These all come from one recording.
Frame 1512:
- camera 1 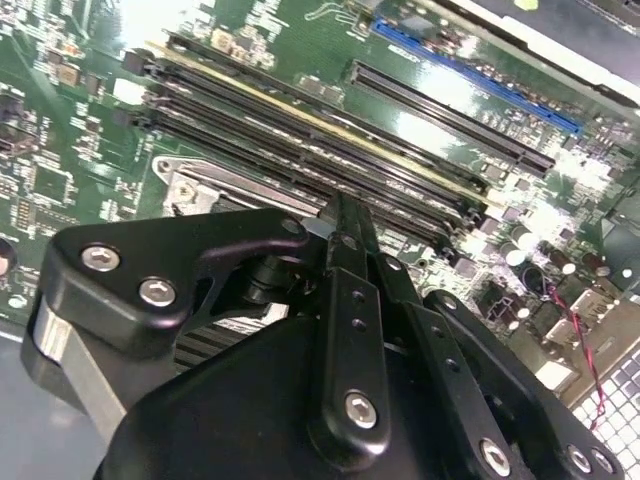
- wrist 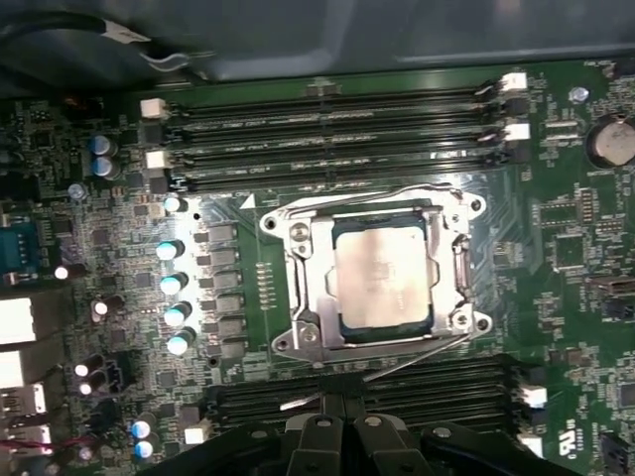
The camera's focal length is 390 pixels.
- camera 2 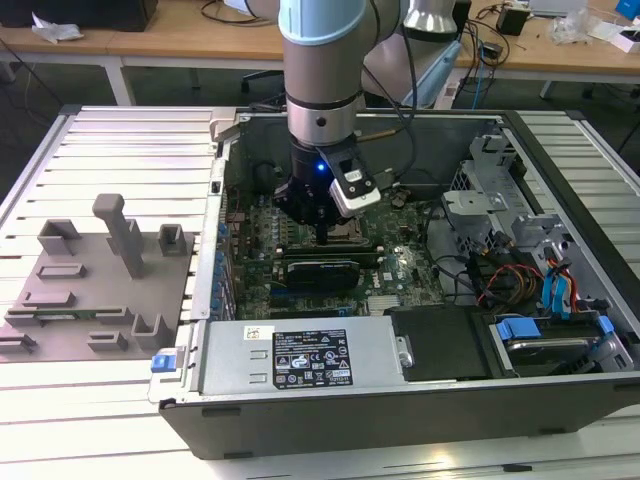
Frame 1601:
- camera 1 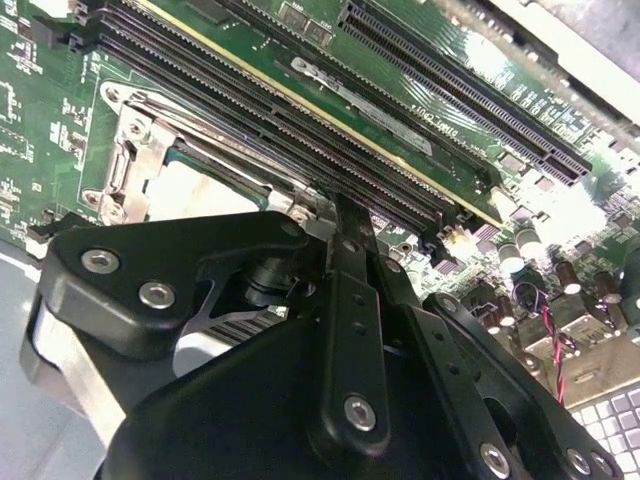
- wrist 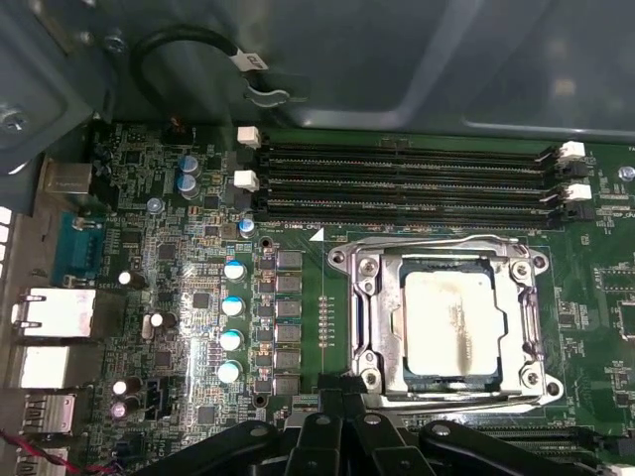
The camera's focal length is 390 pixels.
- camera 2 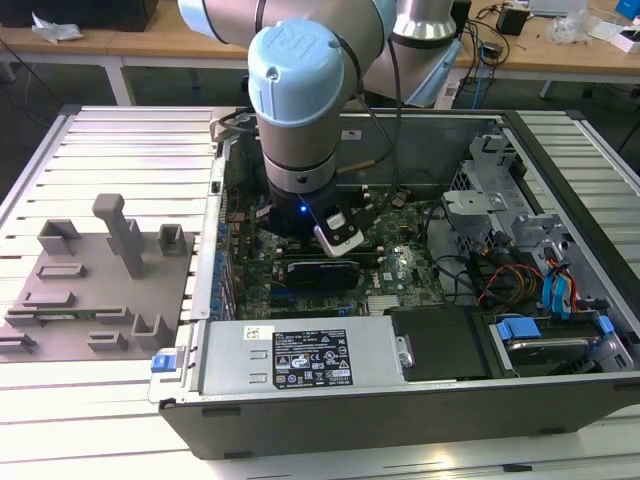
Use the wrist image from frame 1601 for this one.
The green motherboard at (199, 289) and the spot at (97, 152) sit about 79 millimeters from each other.
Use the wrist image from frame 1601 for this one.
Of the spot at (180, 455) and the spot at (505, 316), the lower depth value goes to the spot at (180, 455).
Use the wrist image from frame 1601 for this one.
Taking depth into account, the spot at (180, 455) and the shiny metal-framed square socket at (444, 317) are 117 millimeters apart.
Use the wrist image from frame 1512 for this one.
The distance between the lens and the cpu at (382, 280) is 175 millimeters.
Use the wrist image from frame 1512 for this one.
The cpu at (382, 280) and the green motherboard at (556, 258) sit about 88 millimeters from each other.
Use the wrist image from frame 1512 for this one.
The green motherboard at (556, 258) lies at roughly 188 millimeters from the camera.
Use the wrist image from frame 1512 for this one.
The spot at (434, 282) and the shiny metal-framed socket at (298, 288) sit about 62 millimeters from each other.
